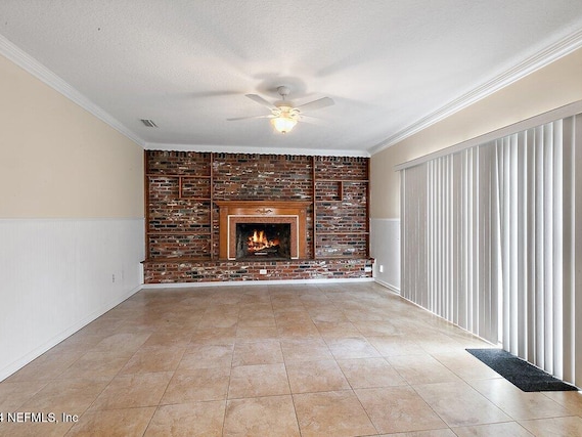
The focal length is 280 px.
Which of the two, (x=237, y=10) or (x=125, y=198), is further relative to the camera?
(x=125, y=198)

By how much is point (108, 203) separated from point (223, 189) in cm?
197

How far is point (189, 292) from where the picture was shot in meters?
4.74

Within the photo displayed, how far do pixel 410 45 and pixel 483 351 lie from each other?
108 inches

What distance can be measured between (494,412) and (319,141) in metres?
4.16

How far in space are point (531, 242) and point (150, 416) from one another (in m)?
3.10

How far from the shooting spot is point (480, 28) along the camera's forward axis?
6.44 ft

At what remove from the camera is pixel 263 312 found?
147 inches

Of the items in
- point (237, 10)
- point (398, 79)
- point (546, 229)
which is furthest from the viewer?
point (398, 79)

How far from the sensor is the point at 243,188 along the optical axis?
5.45 meters

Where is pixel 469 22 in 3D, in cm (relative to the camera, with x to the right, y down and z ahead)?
(120, -132, 190)

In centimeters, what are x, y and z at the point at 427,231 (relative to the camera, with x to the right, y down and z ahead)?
(181, 18, 377)

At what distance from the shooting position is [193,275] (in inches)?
202

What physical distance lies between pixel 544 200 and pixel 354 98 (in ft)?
6.51

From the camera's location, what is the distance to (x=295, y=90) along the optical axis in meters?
2.95

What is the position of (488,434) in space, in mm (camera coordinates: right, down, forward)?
(1136, 1242, 1632)

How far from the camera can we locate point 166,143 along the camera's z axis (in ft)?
16.8

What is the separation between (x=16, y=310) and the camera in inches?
90.9

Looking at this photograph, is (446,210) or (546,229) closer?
(546,229)

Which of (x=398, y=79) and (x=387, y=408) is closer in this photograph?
(x=387, y=408)

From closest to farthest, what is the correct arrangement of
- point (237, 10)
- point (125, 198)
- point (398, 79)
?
point (237, 10), point (398, 79), point (125, 198)

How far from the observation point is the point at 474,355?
256cm

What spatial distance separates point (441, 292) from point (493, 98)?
2.20 metres
